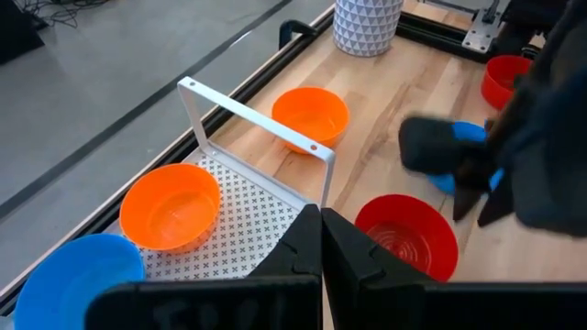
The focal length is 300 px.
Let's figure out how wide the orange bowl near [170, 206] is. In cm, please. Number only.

11.5

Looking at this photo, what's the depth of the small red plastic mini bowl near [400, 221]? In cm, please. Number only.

39.0

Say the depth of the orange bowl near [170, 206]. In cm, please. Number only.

40.1

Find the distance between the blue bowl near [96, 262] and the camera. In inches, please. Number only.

13.7

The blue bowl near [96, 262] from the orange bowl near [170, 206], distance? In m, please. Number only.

0.103

